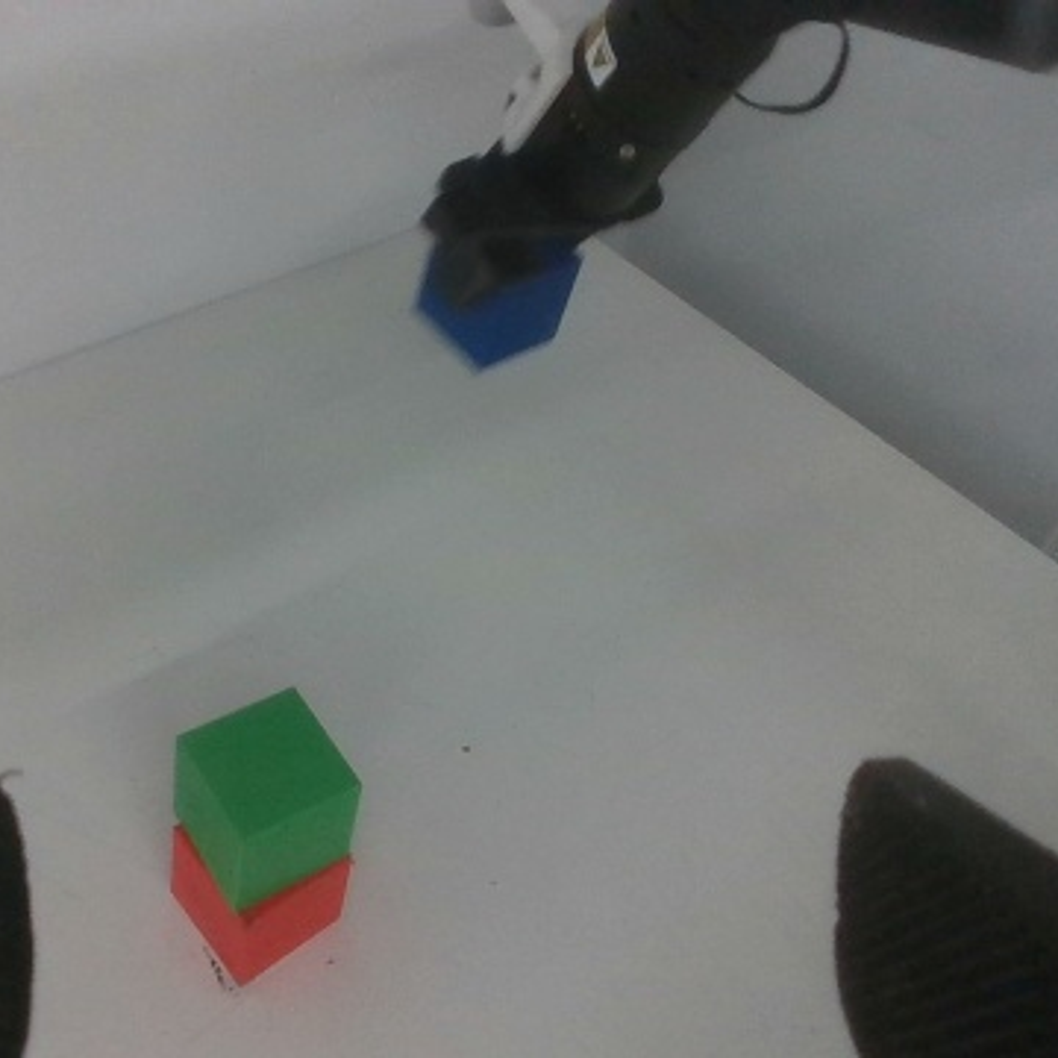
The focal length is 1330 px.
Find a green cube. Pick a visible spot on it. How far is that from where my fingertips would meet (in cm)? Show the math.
Where the fingertips would meet: pixel (431, 876), depth ~ 11.9 cm
Green cube: pixel (265, 797), depth ~ 46.3 cm
Ahead = object depth - fingertip depth = 46.3 - 11.9 = 34.4 cm
Right of the fingertips ~ -4.6 cm
Down from the fingertips ~ 6.2 cm
Straight-line distance = sqrt(ahead**2 + right**2 + down**2) = sqrt(34.4**2 + (-4.6)**2 + 6.2**2) = 35.3 cm
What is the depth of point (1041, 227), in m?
0.859
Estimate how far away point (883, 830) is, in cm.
10.8
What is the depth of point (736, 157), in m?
0.990
